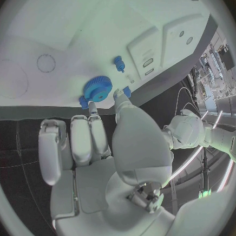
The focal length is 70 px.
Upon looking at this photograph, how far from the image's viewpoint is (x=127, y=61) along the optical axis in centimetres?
11.7

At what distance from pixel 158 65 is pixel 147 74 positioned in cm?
3.7

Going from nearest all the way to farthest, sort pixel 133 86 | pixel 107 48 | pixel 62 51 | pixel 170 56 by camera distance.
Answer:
pixel 62 51
pixel 107 48
pixel 170 56
pixel 133 86

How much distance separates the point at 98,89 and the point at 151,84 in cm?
24.5

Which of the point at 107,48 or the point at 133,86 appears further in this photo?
the point at 133,86

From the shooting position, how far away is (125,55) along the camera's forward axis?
10.1 cm

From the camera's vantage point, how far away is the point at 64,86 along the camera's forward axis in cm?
9.7

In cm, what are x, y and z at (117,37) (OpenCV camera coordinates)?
(0.0, -7.9, 6.9)

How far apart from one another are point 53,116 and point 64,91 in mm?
102

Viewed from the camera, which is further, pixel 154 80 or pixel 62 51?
pixel 154 80

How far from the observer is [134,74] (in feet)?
0.539

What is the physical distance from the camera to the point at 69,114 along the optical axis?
0.198m

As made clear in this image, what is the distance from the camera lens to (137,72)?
6.15 inches

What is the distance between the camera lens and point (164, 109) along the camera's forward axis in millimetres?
622

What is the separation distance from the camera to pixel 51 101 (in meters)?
0.103

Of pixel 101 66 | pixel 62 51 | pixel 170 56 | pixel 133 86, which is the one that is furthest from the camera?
pixel 133 86

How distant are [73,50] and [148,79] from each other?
22.6 centimetres

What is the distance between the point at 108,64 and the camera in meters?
0.106

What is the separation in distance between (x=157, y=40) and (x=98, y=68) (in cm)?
10.4

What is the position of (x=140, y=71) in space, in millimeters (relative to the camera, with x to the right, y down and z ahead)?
(53, -83, 148)

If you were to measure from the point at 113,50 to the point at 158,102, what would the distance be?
0.671 meters

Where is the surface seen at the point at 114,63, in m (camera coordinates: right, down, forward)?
(-0.004, -0.070, 0.105)

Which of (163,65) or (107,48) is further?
(163,65)
